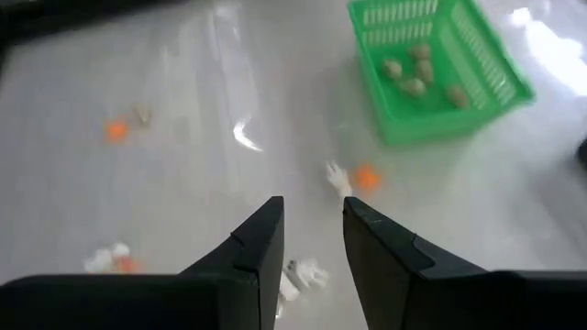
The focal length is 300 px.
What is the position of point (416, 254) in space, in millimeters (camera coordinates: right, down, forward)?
(28, 20, 66)

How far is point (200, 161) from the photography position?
0.29m

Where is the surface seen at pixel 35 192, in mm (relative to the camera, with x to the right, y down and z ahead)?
(-256, 29, 295)

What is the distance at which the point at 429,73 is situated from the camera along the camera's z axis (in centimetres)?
29.7

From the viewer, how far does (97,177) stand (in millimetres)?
295

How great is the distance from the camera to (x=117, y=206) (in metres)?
0.28

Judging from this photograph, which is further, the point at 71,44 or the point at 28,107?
the point at 71,44

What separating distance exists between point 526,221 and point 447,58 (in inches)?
6.74

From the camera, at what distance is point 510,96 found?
236mm

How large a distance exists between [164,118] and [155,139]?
0.03 m

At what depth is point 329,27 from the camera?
0.36 meters

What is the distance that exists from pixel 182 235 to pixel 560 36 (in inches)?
16.97

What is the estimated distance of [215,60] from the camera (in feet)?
1.16

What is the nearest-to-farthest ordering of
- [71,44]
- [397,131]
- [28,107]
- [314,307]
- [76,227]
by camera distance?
[314,307]
[397,131]
[76,227]
[28,107]
[71,44]

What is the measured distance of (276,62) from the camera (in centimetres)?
34.0

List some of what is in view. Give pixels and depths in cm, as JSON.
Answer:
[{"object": "small white trinket", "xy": [307, 271], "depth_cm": 22.4}]

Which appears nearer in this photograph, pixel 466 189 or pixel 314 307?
pixel 314 307

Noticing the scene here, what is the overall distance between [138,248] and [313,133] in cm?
18.8
